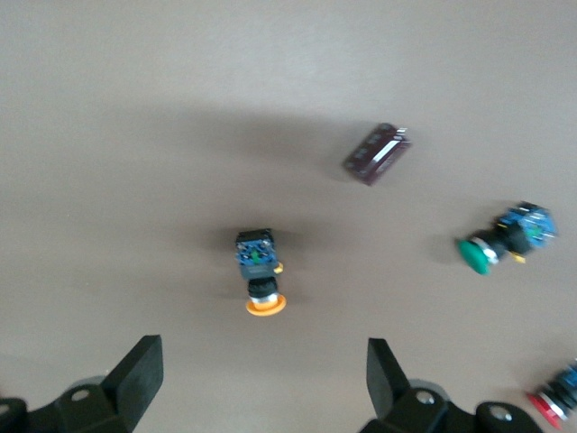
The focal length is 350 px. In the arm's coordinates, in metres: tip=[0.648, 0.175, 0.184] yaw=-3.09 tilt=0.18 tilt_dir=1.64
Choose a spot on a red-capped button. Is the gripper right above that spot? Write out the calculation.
Red-capped button: pixel (558, 397)
Spot straight below the gripper: (276, 223)
Error right in the picture ≈ 0.316 m
Error up in the picture ≈ -0.211 m
Picture right, in the arm's axes = (cos(yaw), sin(yaw)) = (cos(-3.09), sin(-3.09)) = (-0.999, -0.052)
Picture up, in the arm's axes = (-sin(yaw), cos(yaw)) = (0.052, -0.999)
Move = error right × picture right + error up × picture up = 0.316 × (-0.999, -0.052) + (-0.211) × (0.052, -0.999) = (-0.327, 0.194) m
New position = tip + move = (0.648, 0.175) + (-0.327, 0.194) = (0.321, 0.369) m
Distance to move = √((-0.327)² + 0.194²) = 0.380 m
Lined up (within 0.02 m)? 0.380 ≥ 0.02, so no
